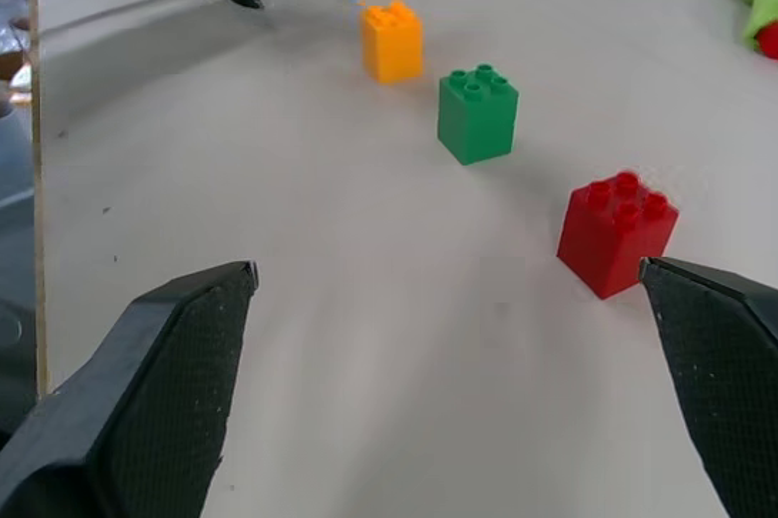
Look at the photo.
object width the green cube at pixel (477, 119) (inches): 1.7
